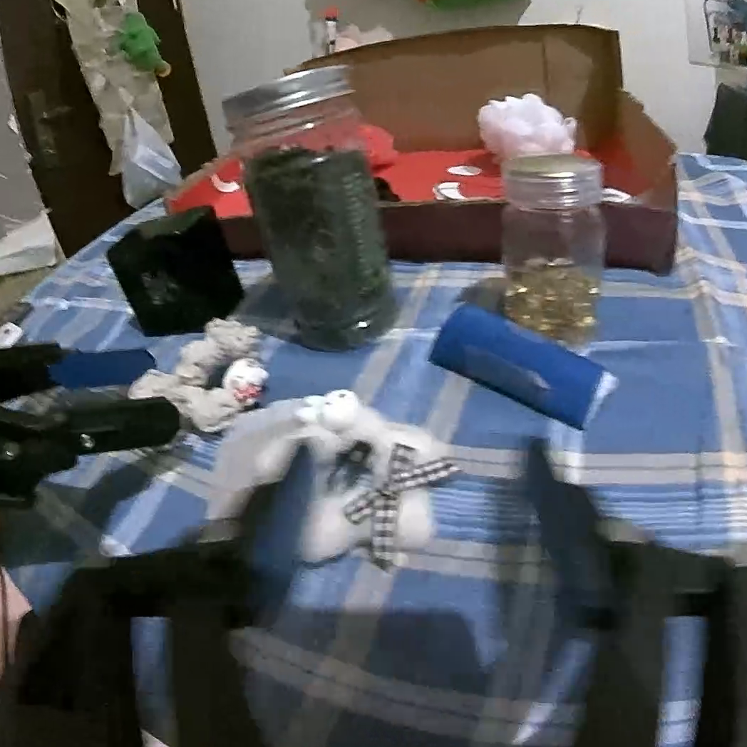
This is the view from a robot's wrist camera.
I'm curious, is the blue roll narrower than 0.52 inches?
(A) No
(B) Yes
Answer: A
The cardboard box seen at (425, 90) doesn't move, so does the blue roll have to travel farther from the camera or closer to the camera to get to it?
(A) farther
(B) closer
Answer: A
Which 3D move takes the blue roll seen at (480, 344) to the white fluffy toy seen at (524, 125), stated as camera left/right, up/down and forward/back distances?
(A) left: 2.6 inches, up: 7.2 inches, forward: 6.3 inches
(B) right: 2.6 inches, up: 7.2 inches, forward: 6.3 inches
(C) right: 2.6 inches, down: 7.2 inches, forward: 6.3 inches
(D) left: 2.6 inches, down: 7.2 inches, forward: 6.3 inches
Answer: B
Relative to where the blue roll is in the frame, is the cardboard box seen at (425, 90) up or down?
(A) up
(B) down
Answer: A
